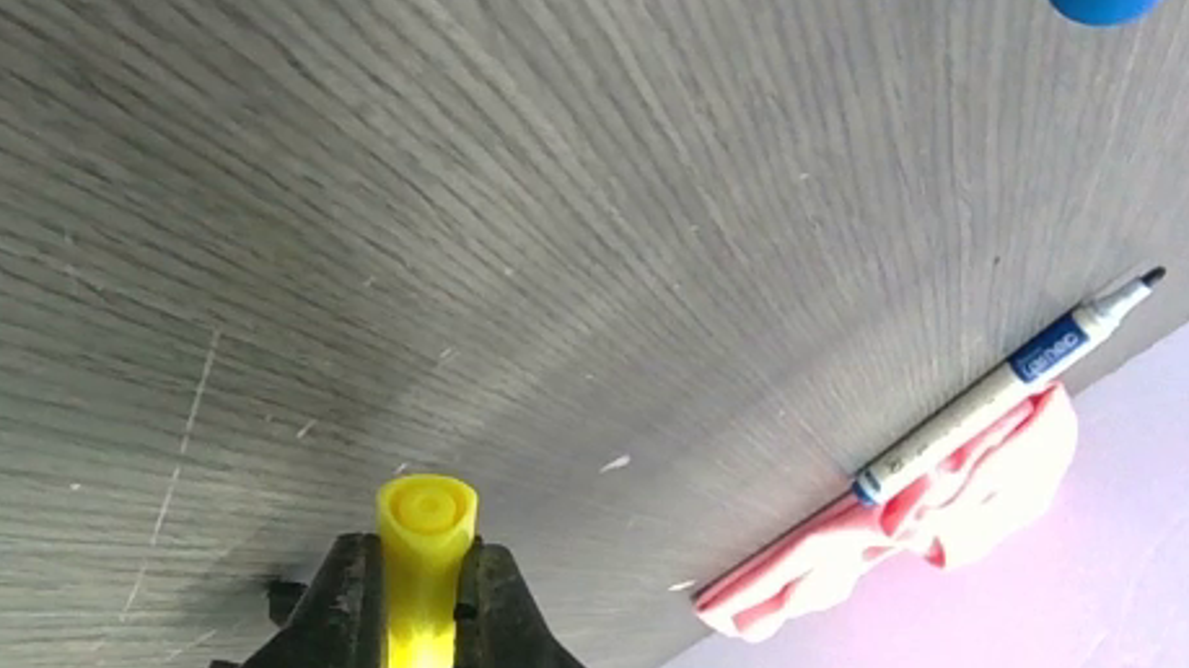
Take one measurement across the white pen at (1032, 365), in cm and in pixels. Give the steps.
True size ≈ 13.6 cm
Edges: (861, 498), (1161, 267)
Apparent size = √((1161 - 861)² + (498 - 267)²) = 379 px
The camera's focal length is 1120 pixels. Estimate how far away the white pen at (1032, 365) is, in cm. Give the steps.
Distance = focal length · true size / apparent size = 1120 · 13.6 / 379 = 40.2 cm
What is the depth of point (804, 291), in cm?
22.0
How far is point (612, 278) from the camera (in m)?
0.17
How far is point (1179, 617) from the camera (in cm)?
66.5
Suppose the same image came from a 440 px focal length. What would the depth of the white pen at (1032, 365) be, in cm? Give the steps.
Distance = focal length · true size / apparent size = 440 · 13.6 / 379 = 15.8 cm
